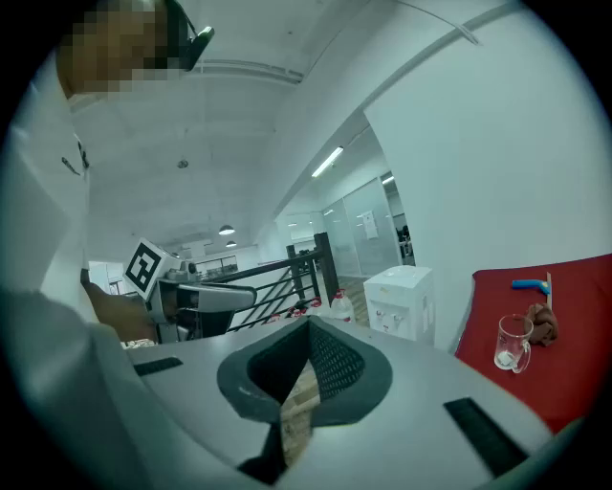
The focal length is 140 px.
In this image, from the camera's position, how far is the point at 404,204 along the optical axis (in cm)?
84.4

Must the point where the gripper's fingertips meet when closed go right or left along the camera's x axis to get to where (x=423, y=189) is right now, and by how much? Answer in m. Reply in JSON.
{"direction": "right", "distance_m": 0.718}

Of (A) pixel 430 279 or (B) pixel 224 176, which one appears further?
(B) pixel 224 176

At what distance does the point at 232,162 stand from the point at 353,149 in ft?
9.59

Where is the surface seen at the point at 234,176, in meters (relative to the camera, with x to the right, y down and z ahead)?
(-1.941, -1.901, 3.355)

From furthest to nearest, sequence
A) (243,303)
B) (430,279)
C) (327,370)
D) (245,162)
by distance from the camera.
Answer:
(245,162), (430,279), (243,303), (327,370)

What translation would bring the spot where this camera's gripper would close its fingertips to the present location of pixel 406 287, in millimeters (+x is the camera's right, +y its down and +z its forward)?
(402, 105, 390)

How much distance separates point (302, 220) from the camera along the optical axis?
448.2cm

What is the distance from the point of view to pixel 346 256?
409.8 centimetres

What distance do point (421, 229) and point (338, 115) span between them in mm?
1254

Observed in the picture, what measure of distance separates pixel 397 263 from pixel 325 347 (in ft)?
11.05

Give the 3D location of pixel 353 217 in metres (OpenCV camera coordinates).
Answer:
(1.219, -0.808, 3.695)

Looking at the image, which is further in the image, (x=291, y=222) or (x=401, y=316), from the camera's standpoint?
(x=291, y=222)

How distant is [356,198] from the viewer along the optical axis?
348.7 centimetres

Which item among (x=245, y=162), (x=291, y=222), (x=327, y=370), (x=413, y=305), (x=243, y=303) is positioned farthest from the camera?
(x=291, y=222)

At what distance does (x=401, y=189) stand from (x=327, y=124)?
1040 millimetres

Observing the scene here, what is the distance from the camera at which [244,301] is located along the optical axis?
16.3 centimetres

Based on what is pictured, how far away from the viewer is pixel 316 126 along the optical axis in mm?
1349

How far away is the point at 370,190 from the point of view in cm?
309.6

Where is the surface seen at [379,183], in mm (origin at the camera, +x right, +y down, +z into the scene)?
(1598, -1449, 2864)

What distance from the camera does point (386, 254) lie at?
9.945ft

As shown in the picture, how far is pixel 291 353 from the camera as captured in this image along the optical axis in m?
0.08

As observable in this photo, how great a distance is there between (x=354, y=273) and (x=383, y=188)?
2.37m

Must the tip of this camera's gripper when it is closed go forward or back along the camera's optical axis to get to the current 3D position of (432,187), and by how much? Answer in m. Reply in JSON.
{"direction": "forward", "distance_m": 0.547}

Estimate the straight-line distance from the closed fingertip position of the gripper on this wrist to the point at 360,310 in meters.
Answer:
2.17

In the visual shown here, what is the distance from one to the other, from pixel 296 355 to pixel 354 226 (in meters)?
3.90
